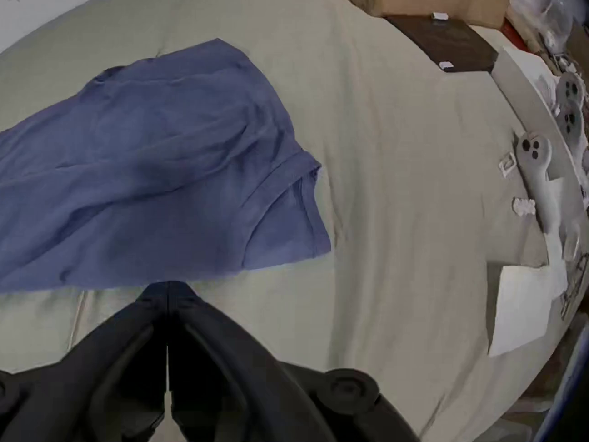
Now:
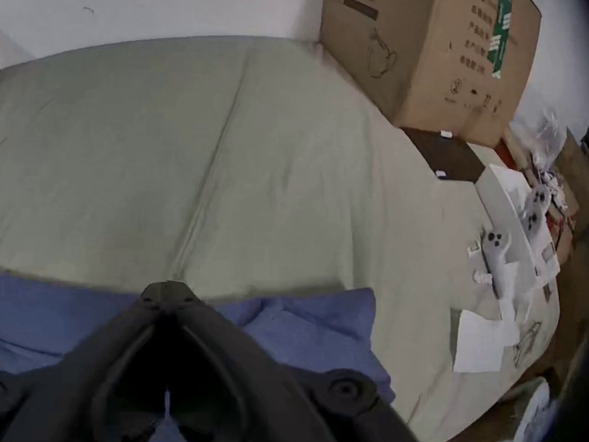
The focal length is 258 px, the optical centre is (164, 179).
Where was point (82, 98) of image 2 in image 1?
[15, 94]
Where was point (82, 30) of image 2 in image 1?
[16, 21]
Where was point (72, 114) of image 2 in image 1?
[7, 114]
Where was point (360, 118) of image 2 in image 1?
[324, 14]
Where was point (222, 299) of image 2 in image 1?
hidden
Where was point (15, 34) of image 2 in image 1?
out of view
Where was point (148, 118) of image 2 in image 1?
[70, 92]
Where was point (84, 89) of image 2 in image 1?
[19, 82]
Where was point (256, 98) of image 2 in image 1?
[187, 27]
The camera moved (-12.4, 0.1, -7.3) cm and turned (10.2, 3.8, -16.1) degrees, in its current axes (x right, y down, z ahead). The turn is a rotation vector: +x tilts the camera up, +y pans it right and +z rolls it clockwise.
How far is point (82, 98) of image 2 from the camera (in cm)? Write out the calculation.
Match in image 1: (15, 94)
Lens distortion: too large to triangulate
Depth by eye ≈ 62.1 cm
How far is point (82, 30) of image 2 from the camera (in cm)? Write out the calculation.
Match in image 1: (16, 21)
Lens distortion: too large to triangulate
Depth by eye ≈ 95.4 cm
